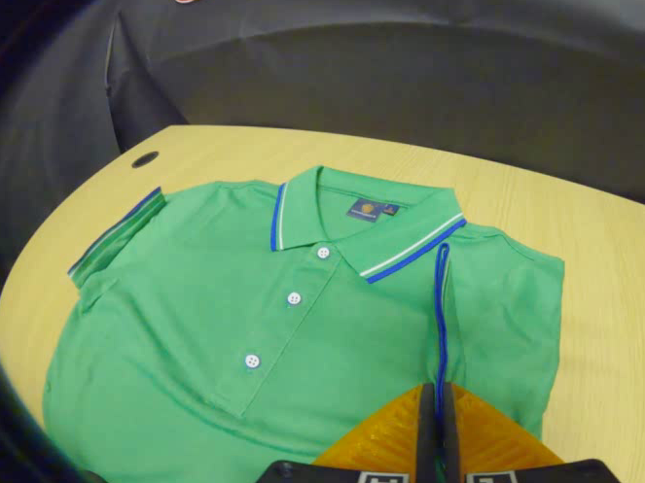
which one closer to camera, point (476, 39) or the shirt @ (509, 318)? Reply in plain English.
The nearer one is the shirt @ (509, 318).

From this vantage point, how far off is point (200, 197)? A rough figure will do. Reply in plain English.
Around 13 inches.

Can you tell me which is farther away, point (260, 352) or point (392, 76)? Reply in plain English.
Point (392, 76) is farther.

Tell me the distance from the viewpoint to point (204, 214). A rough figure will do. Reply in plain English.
Somewhere near 12 inches.

